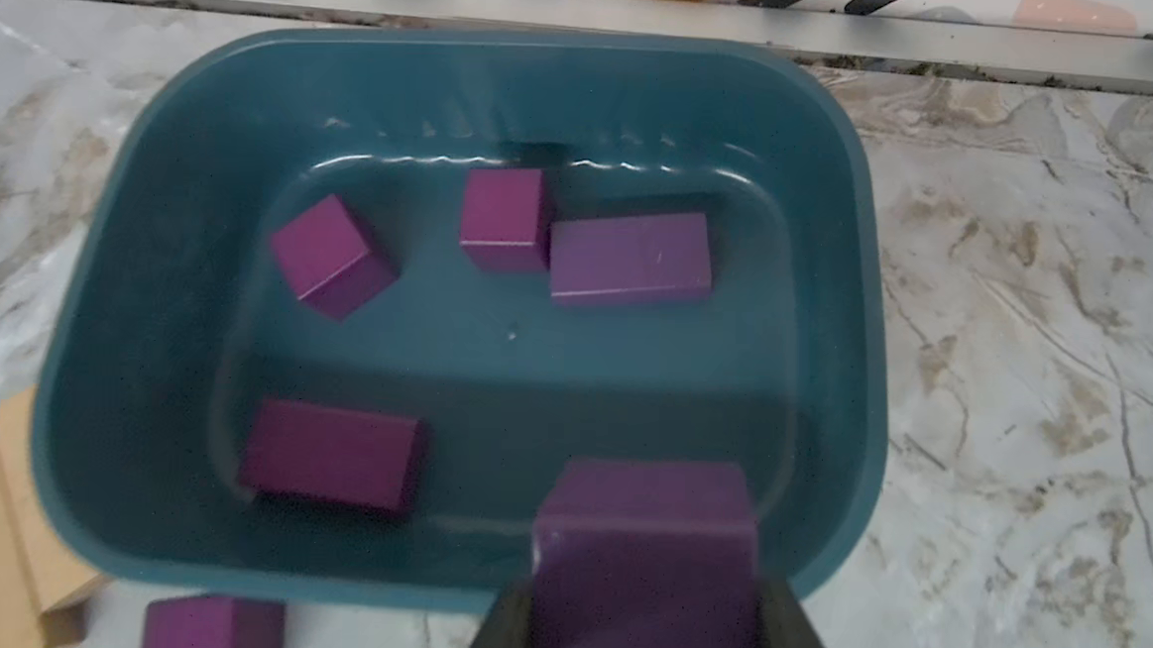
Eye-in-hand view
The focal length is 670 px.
How wide should I open the fingers to get around the dark teal plastic storage bin at (120, 265) in inches?
=> 6.5 in
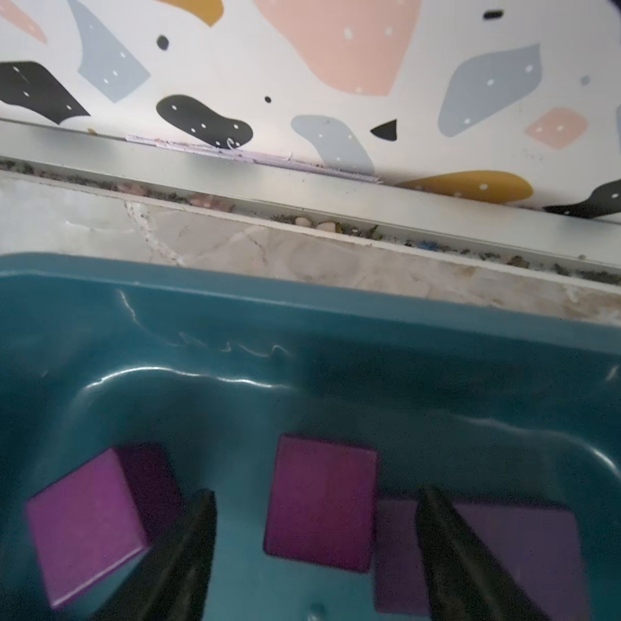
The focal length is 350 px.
How wide should I open the fingers to get around the purple brick at (320, 502) in inches?
=> 1.2 in
